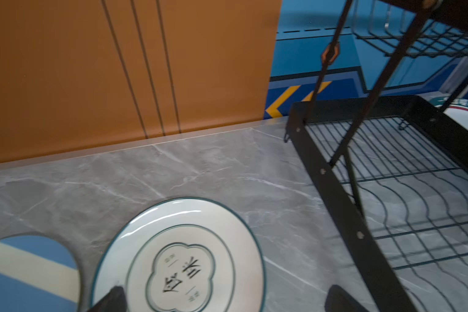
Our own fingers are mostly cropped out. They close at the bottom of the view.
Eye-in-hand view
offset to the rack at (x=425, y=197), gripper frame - 33.3 centimeters to the right; 9.1 centimeters down; 23.4 centimeters forward
